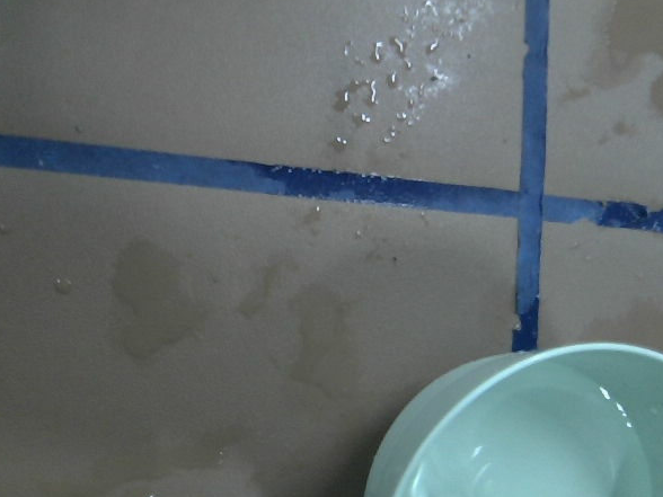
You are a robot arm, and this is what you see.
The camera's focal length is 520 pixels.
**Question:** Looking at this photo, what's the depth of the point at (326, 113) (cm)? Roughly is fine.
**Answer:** 18

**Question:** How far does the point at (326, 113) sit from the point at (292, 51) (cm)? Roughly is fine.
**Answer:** 2

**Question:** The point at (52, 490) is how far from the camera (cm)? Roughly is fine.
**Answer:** 15

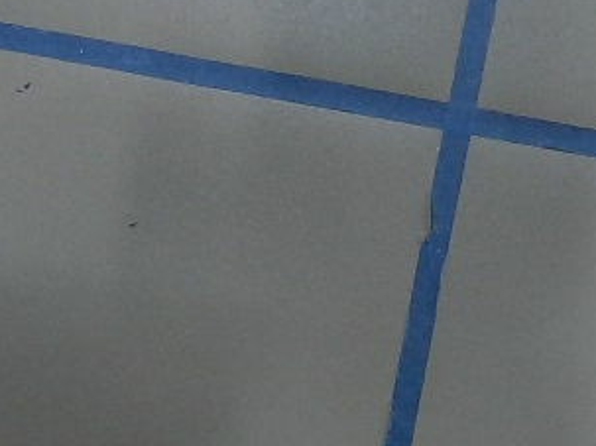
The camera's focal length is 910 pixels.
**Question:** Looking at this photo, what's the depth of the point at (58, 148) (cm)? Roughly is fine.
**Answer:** 33

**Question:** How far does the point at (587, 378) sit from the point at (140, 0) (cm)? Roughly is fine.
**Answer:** 21

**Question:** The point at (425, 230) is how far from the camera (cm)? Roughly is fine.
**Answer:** 33

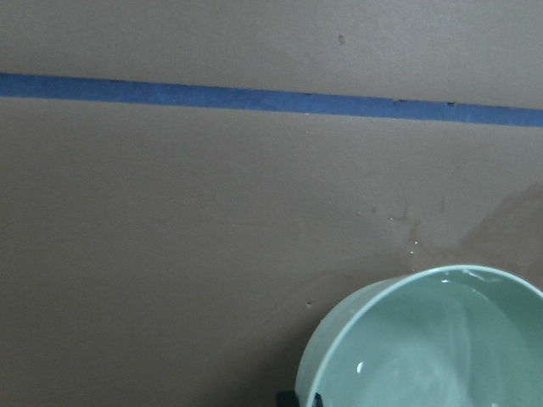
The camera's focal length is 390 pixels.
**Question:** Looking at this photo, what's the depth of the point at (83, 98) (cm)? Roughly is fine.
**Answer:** 17

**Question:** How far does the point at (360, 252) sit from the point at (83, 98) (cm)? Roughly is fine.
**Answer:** 14

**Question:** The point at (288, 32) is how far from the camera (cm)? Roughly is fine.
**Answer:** 19

